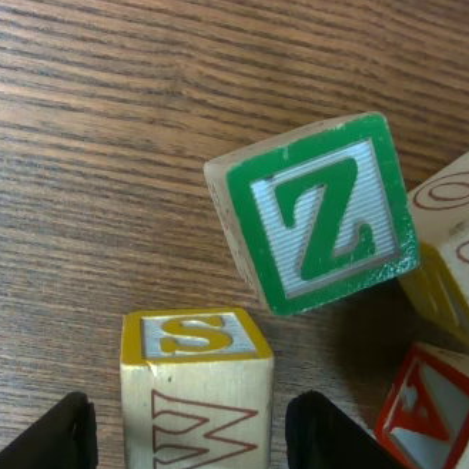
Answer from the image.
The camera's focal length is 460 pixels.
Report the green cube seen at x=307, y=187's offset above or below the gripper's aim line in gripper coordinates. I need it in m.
up by 0.047 metres
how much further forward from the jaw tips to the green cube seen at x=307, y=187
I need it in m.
0.007 metres
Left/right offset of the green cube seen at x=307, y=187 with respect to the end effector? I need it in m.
right by 0.020 metres
